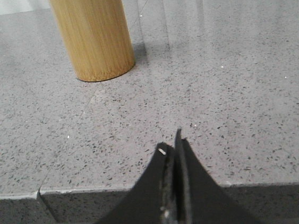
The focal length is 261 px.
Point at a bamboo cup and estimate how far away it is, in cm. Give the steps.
Position in the image: (91, 23)
Endpoints: (58, 28), (124, 13)
Span in the image = √((124 − 58)² + (28 − 13)²) = 68 px
True span ≈ 7.7 cm
Depth = focal length × true span / span in the image = 261 × 7.7 / 68 = 29.6 cm
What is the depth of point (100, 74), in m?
0.319
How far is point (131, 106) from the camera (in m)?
0.267
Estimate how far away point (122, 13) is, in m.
0.314
